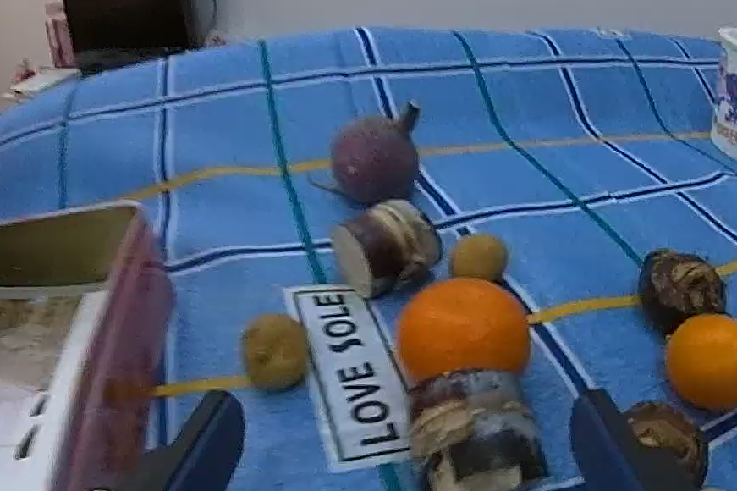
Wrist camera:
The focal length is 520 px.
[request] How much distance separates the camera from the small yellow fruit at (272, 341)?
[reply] Approximately 17.9 centimetres.
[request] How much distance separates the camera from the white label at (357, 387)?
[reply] Approximately 18.7 centimetres.
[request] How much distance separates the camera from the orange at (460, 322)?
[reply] Approximately 16.7 centimetres.
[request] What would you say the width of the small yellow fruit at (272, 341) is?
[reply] I'd say 2.4 centimetres.
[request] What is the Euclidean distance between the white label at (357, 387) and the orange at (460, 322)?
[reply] Roughly 4.9 centimetres in a straight line.
